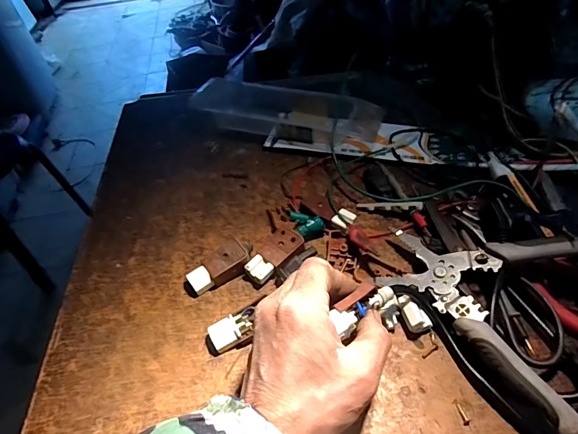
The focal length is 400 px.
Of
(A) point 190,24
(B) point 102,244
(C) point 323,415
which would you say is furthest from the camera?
(A) point 190,24

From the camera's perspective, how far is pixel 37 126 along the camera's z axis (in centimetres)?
208.5

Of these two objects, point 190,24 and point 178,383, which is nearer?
point 178,383

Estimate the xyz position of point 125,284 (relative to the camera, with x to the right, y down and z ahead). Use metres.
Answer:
(-0.156, 0.064, 0.379)

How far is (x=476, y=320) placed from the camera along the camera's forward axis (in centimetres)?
31.1

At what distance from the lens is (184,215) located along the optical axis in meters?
0.440

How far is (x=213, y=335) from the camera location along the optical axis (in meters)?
0.323

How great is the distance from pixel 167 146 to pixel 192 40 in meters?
2.269

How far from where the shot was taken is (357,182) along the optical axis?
1.529ft

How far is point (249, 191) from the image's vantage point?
0.461 meters

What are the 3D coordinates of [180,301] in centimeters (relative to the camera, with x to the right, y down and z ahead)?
(-9.9, 7.8, 36.4)

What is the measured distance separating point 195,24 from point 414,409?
2688mm

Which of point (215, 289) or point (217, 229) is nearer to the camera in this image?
point (215, 289)

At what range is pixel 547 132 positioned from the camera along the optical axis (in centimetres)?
46.0

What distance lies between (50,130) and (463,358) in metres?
2.349

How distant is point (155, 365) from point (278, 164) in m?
0.270

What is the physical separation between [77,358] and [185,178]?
0.229 metres

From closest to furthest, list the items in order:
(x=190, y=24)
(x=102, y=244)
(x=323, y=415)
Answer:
(x=323, y=415), (x=102, y=244), (x=190, y=24)

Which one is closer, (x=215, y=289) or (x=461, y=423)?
(x=461, y=423)

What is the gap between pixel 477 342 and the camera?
29.9cm

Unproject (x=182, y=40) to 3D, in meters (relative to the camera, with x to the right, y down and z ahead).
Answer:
(-0.689, -1.140, 2.564)

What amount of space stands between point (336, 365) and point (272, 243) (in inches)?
6.37

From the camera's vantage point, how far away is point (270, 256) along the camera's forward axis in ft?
1.225
